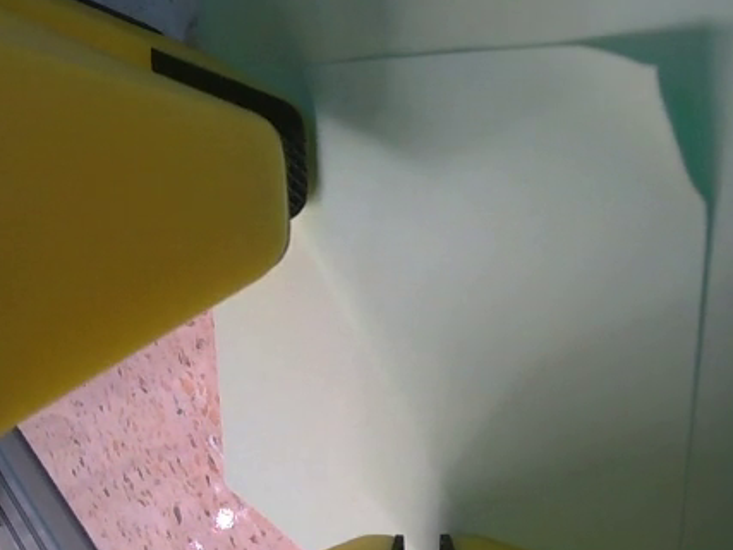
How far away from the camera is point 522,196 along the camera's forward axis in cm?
7.1

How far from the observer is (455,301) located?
8.1 cm

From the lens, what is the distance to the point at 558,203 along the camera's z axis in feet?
0.22

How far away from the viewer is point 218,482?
14.2 centimetres

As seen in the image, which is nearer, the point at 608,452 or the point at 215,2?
the point at 608,452

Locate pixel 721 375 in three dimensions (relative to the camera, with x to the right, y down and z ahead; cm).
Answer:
(3.3, 0.9, 5.9)

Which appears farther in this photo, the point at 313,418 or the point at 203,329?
the point at 203,329

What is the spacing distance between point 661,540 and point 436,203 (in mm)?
45

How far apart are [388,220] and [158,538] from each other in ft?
0.43

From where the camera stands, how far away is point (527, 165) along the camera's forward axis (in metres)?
0.07

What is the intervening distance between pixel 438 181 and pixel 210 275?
2.9 centimetres

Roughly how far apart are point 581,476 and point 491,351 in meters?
0.02

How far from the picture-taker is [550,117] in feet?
0.22

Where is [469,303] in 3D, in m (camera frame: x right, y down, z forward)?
(0.012, 0.003, 0.080)

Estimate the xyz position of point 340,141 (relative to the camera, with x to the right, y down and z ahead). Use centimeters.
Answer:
(-0.3, -1.8, 9.1)

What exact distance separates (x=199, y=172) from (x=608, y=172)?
3.8 centimetres

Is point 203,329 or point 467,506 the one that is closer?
point 467,506

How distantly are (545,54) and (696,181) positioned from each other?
1.9 centimetres

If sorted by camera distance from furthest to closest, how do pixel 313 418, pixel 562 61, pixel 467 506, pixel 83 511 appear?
pixel 83 511 → pixel 313 418 → pixel 467 506 → pixel 562 61

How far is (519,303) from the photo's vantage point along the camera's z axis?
0.244ft

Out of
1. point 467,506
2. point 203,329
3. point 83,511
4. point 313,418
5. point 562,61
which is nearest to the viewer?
point 562,61

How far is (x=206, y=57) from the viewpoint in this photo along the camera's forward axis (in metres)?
0.10

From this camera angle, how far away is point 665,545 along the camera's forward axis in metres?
0.07
